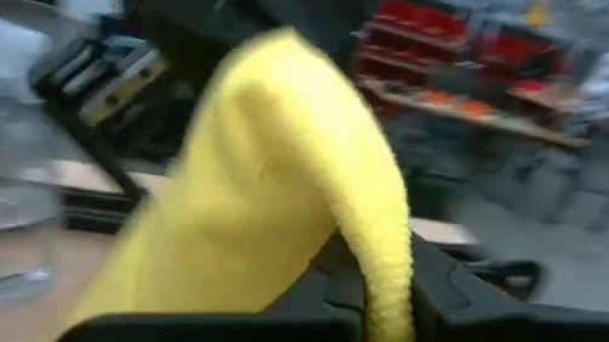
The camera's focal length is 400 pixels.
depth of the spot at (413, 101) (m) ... 2.8
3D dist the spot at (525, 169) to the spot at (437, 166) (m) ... 2.1
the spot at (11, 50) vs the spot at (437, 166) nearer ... spot at (11, 50)
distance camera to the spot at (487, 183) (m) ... 3.6
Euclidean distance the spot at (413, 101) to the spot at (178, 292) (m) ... 2.8
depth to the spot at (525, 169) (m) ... 3.7
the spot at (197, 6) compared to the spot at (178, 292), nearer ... spot at (178, 292)
